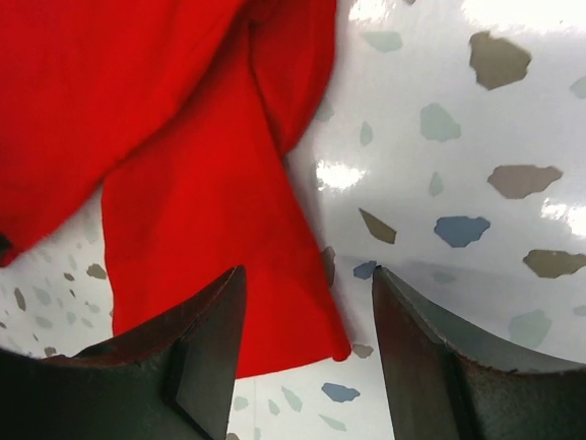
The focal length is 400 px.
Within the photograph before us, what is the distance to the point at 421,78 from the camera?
5.21 inches

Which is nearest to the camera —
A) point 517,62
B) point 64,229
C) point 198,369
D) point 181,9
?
point 198,369

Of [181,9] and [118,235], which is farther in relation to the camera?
[118,235]

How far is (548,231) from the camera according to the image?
0.13 m

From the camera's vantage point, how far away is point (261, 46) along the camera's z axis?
5.82 inches

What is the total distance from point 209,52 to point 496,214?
0.12 metres

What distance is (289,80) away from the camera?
14.6cm

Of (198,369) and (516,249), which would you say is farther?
(516,249)

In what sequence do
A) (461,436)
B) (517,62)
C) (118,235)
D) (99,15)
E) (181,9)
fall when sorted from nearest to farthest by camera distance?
1. (461,436)
2. (517,62)
3. (181,9)
4. (99,15)
5. (118,235)

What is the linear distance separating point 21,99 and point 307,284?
0.19 m

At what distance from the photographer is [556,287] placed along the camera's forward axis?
131 mm

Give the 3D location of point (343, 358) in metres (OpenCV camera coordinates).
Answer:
(0.023, 0.062, 0.176)

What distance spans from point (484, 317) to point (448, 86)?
8.5cm

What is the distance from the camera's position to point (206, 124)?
0.551 ft

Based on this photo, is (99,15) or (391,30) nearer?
(391,30)

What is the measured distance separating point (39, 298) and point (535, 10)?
1.113 ft

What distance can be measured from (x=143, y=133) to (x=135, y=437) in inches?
5.53

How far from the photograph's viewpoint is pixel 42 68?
21.5 centimetres

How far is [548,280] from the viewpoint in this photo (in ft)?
0.43

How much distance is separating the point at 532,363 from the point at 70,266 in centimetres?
27.5

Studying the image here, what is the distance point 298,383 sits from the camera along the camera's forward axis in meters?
0.20

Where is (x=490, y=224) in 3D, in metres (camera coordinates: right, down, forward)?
(0.069, 0.001, 0.136)

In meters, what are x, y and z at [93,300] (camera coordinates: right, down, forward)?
(-0.130, 0.053, 0.266)
